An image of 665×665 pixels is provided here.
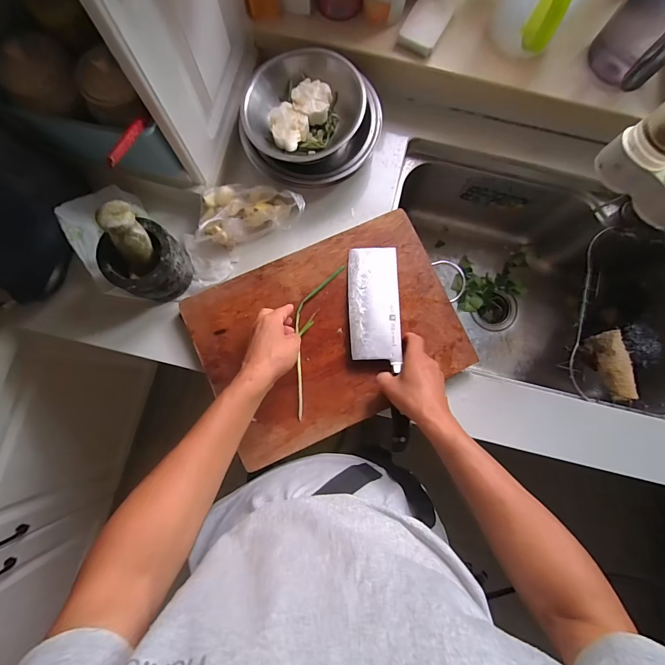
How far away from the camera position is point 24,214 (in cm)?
58.8

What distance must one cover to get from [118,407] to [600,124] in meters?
1.235

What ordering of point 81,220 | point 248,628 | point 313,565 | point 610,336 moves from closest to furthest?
1. point 248,628
2. point 313,565
3. point 81,220
4. point 610,336

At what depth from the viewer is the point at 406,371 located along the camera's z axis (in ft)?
1.628

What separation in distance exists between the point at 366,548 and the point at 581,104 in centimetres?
71.9

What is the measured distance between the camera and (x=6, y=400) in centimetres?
63.0

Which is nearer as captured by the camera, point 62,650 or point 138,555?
point 62,650

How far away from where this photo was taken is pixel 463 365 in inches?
22.72

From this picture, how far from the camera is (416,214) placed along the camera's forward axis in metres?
0.856

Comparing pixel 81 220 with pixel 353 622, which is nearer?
pixel 353 622

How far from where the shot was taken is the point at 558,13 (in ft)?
1.500

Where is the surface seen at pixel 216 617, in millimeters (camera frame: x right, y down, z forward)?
(-74, 181, 235)

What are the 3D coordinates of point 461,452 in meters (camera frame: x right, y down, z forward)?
(0.146, 0.136, 0.418)

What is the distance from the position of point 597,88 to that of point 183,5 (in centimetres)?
62.4

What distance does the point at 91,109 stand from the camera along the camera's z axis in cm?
48.1

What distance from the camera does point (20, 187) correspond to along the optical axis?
56.8 centimetres

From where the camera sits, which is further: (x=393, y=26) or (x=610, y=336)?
(x=610, y=336)

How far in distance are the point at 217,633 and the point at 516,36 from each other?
781 millimetres

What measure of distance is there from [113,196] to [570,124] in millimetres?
763

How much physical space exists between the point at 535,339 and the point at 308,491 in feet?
2.191

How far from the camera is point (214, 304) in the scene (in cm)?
57.6

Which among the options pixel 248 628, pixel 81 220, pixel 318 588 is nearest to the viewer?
pixel 248 628

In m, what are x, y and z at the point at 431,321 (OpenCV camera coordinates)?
(0.157, -0.017, 0.584)
